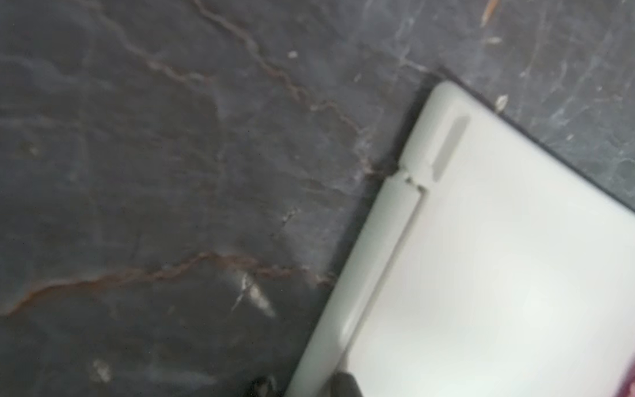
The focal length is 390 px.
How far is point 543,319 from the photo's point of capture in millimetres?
128

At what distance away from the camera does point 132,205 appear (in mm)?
65

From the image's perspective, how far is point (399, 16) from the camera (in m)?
0.072

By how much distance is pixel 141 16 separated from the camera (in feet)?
0.180

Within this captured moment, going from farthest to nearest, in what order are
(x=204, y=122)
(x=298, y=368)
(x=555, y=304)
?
(x=555, y=304) > (x=298, y=368) > (x=204, y=122)

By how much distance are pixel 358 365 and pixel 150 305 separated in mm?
53

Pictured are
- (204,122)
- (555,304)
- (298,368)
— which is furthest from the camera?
(555,304)

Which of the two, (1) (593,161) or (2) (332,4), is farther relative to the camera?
(1) (593,161)

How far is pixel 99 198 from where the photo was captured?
62 millimetres

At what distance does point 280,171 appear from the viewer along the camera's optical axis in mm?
74

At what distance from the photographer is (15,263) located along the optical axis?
6.0 cm

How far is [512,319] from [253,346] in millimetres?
79

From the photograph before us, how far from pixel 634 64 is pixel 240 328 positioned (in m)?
0.118

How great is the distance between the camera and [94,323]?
0.229 ft

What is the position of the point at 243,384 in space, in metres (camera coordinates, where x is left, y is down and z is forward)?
(0.018, 0.041, 0.091)

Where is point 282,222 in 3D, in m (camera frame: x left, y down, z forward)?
(0.007, 0.004, 0.078)

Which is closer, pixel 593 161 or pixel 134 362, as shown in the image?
pixel 134 362

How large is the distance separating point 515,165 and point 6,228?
0.347ft

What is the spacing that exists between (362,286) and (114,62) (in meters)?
0.065

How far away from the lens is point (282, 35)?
65 millimetres

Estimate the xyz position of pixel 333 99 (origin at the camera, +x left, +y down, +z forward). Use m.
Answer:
(-0.003, -0.018, 0.073)

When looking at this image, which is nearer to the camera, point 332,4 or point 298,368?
point 332,4

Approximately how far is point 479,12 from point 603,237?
0.089 metres
